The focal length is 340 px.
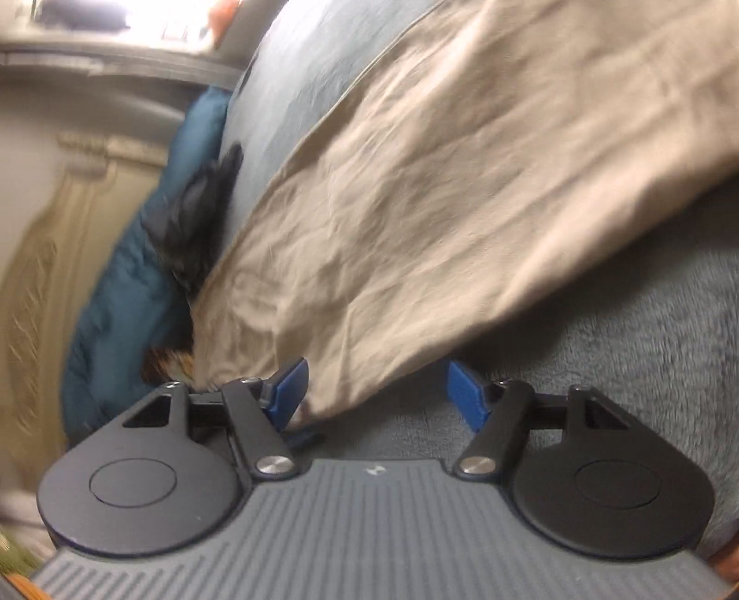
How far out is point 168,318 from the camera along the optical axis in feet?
2.29

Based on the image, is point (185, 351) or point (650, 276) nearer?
point (650, 276)

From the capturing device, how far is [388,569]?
36 millimetres

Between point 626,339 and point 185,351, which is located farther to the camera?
point 185,351

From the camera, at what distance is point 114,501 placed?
0.125 ft

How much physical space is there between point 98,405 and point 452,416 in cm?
78.1

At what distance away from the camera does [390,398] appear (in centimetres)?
20.6

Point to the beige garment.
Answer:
(439, 194)

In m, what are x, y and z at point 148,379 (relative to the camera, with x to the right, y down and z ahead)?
(-0.491, 0.173, 0.608)

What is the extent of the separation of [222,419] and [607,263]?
141 mm

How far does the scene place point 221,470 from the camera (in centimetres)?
5.1

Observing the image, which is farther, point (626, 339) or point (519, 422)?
point (626, 339)

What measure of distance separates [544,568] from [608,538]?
0.043 feet

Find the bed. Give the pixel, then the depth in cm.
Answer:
(624, 351), 10.5 cm

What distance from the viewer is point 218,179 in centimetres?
61.9

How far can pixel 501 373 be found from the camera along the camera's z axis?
0.15 meters

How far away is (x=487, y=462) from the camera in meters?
0.06

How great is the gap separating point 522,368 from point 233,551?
134mm

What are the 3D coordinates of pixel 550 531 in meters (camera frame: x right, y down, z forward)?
(0.027, 0.036, 0.040)
